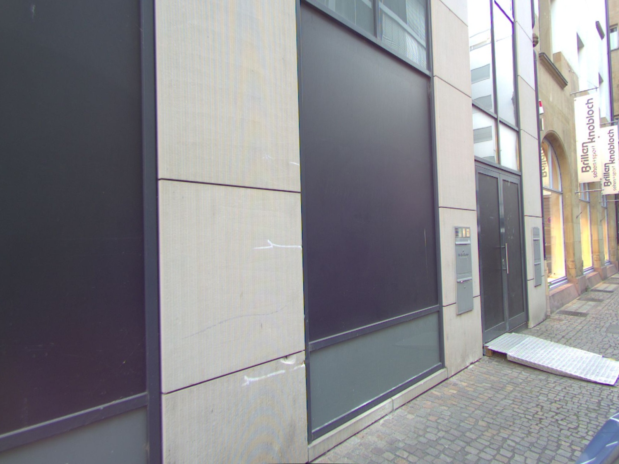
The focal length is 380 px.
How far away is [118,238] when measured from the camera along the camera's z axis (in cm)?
178

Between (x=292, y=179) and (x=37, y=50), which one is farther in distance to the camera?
(x=292, y=179)

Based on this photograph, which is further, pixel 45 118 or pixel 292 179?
pixel 292 179

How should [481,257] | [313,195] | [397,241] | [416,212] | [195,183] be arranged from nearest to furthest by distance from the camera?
[195,183] → [313,195] → [397,241] → [416,212] → [481,257]

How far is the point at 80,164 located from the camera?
1659 mm

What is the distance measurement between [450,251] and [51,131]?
3.62 metres

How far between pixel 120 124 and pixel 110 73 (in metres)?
0.22

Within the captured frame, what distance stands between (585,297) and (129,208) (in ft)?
33.9

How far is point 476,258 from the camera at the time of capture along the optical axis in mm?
4594

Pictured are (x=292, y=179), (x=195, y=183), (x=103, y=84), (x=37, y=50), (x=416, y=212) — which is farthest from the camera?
(x=416, y=212)

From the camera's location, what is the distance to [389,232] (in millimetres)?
3335

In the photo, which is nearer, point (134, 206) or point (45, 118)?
point (45, 118)

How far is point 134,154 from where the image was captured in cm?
185

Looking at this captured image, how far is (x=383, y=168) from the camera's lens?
3311 millimetres

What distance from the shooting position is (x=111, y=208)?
5.79ft

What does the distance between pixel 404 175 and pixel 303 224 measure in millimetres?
1430

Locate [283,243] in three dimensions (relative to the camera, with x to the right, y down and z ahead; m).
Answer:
(-0.16, 0.07, 2.45)

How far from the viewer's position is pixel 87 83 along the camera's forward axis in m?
1.70

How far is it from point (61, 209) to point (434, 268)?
3.33 metres

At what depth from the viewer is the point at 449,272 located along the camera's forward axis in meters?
4.06

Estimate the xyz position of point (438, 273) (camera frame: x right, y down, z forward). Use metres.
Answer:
(1.35, 0.41, 3.99)

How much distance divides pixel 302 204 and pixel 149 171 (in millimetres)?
1014

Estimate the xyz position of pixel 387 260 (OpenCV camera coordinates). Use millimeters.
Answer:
(678, 231, 3297)
